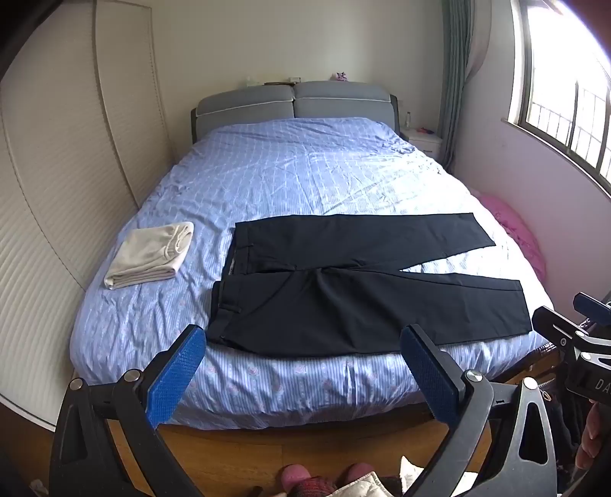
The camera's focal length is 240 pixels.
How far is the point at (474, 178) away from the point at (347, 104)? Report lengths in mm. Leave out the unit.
1358
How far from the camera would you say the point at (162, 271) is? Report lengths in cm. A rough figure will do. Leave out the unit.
62
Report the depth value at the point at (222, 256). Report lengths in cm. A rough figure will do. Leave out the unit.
67
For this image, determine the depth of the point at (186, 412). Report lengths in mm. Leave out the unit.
452
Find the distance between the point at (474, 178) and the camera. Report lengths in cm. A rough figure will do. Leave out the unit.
165
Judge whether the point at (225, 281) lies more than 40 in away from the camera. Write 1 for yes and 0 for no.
0
